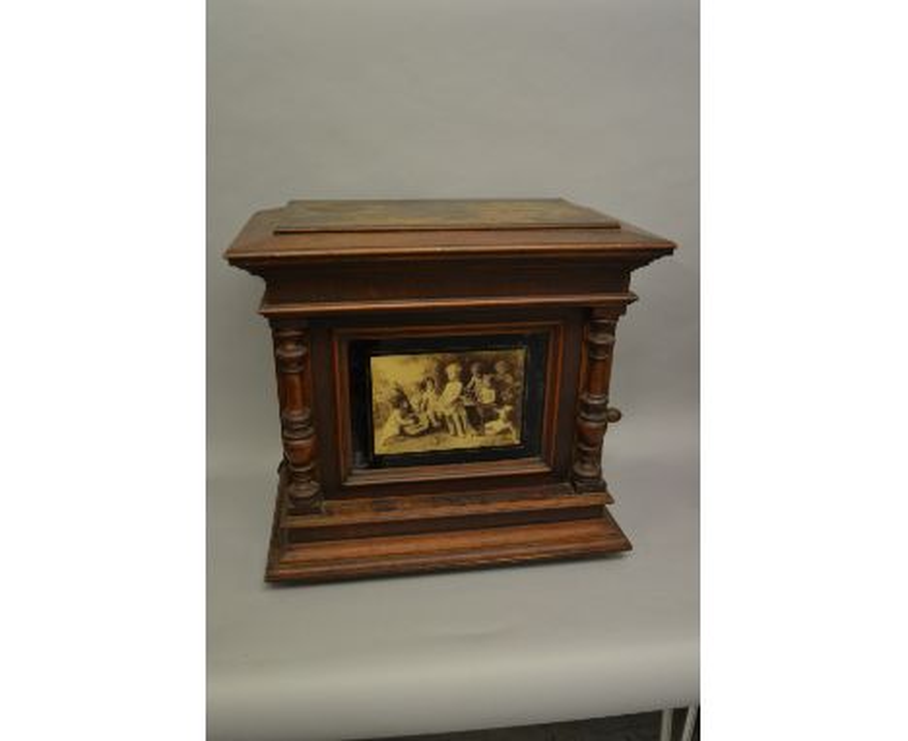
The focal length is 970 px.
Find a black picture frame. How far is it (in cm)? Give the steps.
Position in the image: (447, 346)
Edge pixels: (350, 406), (546, 385)
Span in the image = sqrt((546 - 350)^2 + (406 - 385)^2) = 197 px
Real span: about 25.6 cm
Depth = focal length * real span / span in the image = 970 * 25.6 / 197 = 126.1 cm
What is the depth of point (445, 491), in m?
1.313
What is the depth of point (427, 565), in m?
1.284
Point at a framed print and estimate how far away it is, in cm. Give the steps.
Position in the image: (447, 398)
Edge pixels: (352, 408), (544, 388)
Span in the image = sqrt((544 - 352)^2 + (408 - 388)^2) = 193 px
Real span: about 25.1 cm
Depth = focal length * real span / span in the image = 970 * 25.1 / 193 = 126.2 cm
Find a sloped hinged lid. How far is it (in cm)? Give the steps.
Position in the image: (437, 214)
Edge pixels: (274, 225), (612, 218)
Span in the image = sqrt((612 - 274)^2 + (225 - 218)^2) = 338 px
Real span: about 45.0 cm
Depth = focal length * real span / span in the image = 970 * 45.0 / 338 = 129.1 cm
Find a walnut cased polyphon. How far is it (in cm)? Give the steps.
Position in the image: (439, 379)
Edge pixels: (381, 573), (497, 200)
Span in the image = sqrt((497 - 381)^2 + (573 - 200)^2) = 391 px
Real span: about 50.4 cm
Depth = focal length * real span / span in the image = 970 * 50.4 / 391 = 125.0 cm
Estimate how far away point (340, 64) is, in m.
1.431
